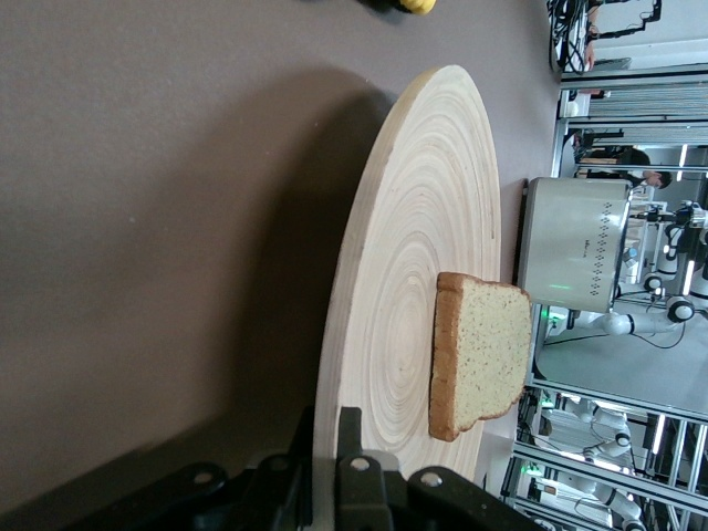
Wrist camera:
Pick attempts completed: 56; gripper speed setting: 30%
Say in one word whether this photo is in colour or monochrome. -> Colour
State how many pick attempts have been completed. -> 56 pick attempts have been completed.
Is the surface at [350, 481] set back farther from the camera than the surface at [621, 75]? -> No.
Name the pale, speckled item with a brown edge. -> A slice of bread
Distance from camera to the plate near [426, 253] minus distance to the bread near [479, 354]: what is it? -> Approx. -5.1 cm.
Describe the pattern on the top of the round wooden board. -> Concentric wood-grain rings
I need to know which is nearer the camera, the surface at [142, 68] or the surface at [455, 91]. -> The surface at [142, 68].
